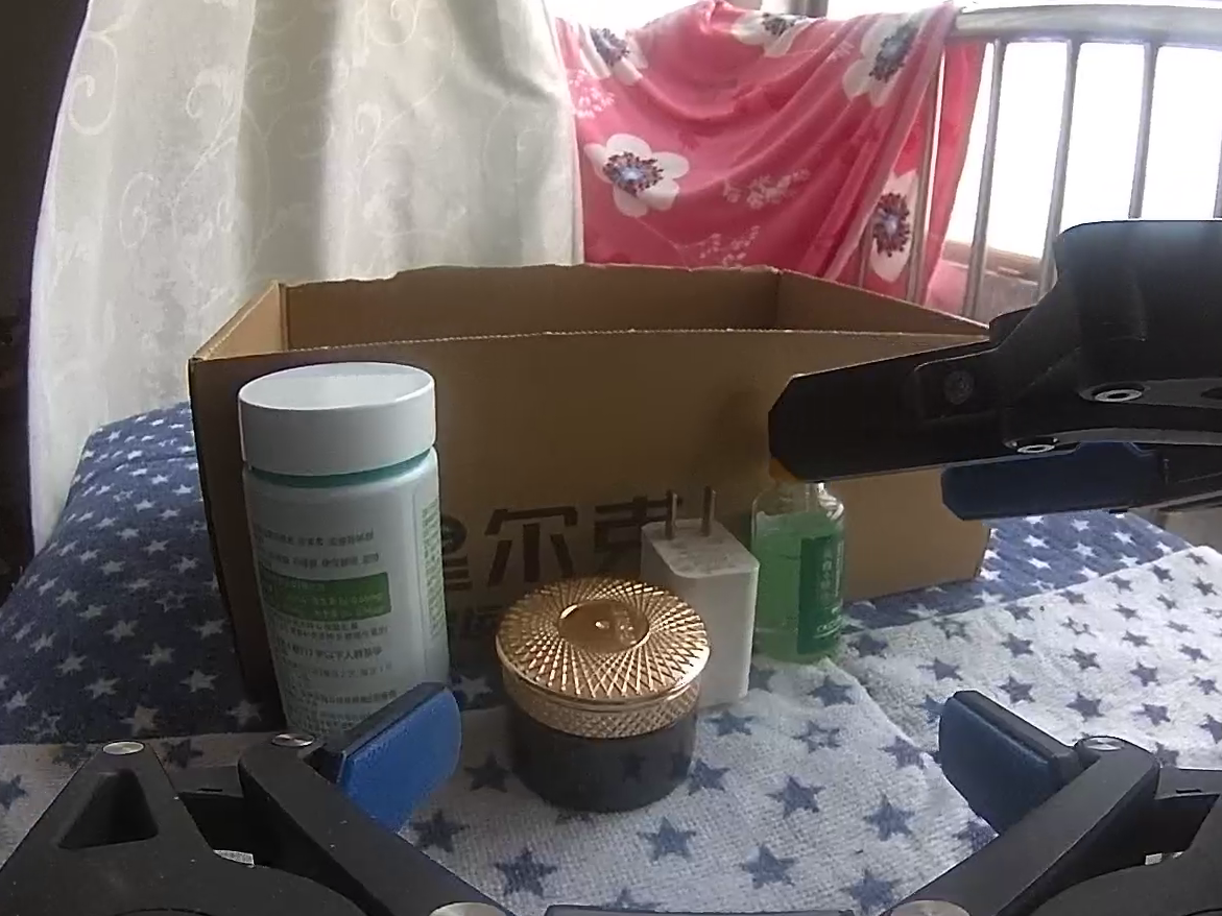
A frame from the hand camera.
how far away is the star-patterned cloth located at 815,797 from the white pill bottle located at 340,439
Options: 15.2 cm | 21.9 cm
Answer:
15.2 cm
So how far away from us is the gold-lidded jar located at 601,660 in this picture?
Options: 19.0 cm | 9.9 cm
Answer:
19.0 cm
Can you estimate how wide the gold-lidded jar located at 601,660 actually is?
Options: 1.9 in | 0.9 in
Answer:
1.9 in
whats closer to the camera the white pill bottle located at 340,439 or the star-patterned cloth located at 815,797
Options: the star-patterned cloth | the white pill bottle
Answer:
the white pill bottle
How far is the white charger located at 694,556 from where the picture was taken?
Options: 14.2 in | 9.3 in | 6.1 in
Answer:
9.3 in
